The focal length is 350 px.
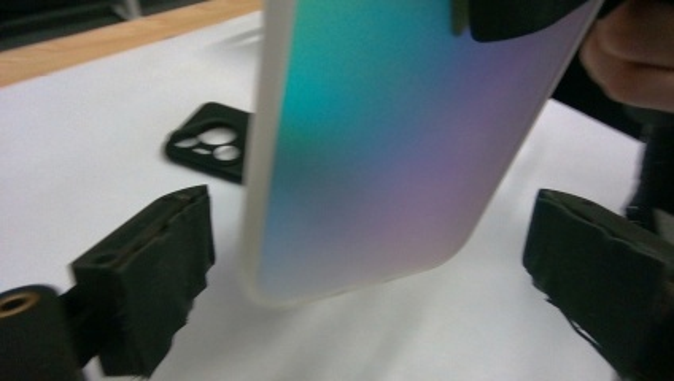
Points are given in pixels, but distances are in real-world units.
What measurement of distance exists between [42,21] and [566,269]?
2.055 m

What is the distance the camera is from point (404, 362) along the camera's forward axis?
20.2 cm

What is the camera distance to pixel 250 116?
30.7 centimetres

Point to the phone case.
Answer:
(374, 151)

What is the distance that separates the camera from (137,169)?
0.262 metres

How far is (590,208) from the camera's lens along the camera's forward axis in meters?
0.077

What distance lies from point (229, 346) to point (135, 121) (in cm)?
21.2

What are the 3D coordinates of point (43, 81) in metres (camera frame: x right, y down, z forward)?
(-0.265, -0.099, 0.309)

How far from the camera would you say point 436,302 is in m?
0.231

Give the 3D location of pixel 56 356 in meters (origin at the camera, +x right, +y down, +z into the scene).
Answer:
(-0.040, 0.024, 0.049)

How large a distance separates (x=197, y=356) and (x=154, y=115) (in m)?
0.215

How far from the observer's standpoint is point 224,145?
0.279m

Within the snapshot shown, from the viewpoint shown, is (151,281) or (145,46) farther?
(145,46)

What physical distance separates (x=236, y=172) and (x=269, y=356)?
0.443ft

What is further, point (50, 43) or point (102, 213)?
point (50, 43)

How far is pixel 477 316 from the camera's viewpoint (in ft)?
0.753

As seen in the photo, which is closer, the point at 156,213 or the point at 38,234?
the point at 156,213

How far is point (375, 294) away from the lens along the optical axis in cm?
22.8
